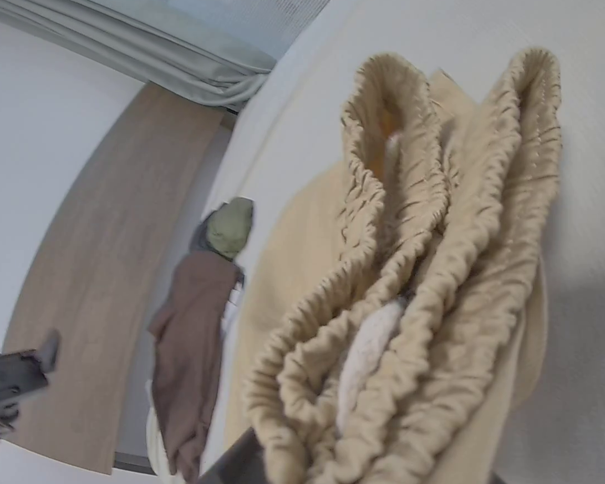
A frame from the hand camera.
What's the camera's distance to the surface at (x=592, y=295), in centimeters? About 7.0 cm
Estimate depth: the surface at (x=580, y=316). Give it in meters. About 0.072 m
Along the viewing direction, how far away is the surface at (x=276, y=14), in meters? About 1.015 m
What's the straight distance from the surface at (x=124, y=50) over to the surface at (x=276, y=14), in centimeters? About 66.1 cm
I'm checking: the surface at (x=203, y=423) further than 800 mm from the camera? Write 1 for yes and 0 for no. 0
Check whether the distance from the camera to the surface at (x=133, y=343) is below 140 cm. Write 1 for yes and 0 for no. 1
